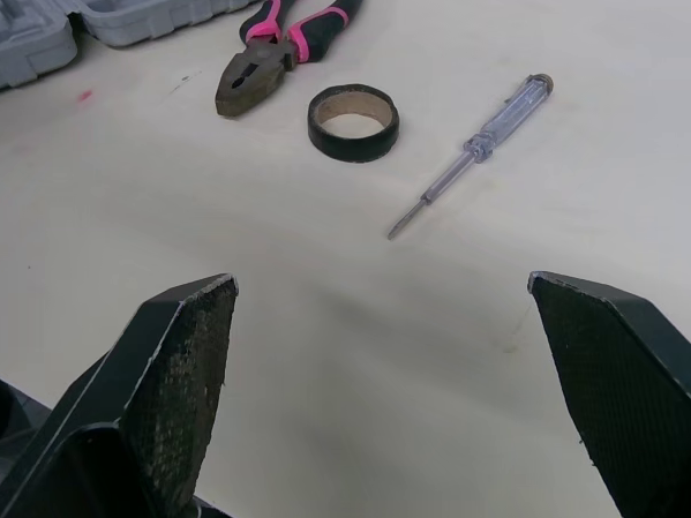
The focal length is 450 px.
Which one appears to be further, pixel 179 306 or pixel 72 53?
pixel 72 53

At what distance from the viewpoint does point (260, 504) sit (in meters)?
0.114

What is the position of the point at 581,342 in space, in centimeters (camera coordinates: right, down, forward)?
(4.3, 1.5, 8.1)

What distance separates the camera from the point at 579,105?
8.74 inches

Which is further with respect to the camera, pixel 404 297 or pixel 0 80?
pixel 0 80

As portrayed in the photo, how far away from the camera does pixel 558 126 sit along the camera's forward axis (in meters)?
0.213

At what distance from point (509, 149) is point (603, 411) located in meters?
0.154

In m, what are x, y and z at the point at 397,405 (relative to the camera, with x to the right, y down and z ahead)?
(0.015, 0.044, 0.134)

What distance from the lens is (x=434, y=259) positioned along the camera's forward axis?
0.562 ft

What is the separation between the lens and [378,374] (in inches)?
5.56

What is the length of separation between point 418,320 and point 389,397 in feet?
0.099

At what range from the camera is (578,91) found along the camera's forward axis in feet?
0.748

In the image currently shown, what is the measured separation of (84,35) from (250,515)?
0.877 feet

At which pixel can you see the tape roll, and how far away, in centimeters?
(354, 120), 21.9 centimeters

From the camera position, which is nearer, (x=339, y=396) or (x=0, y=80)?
(x=339, y=396)

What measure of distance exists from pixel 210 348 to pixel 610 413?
0.225 feet

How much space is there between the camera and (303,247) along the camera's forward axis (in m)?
0.173

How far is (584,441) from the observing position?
8.1cm
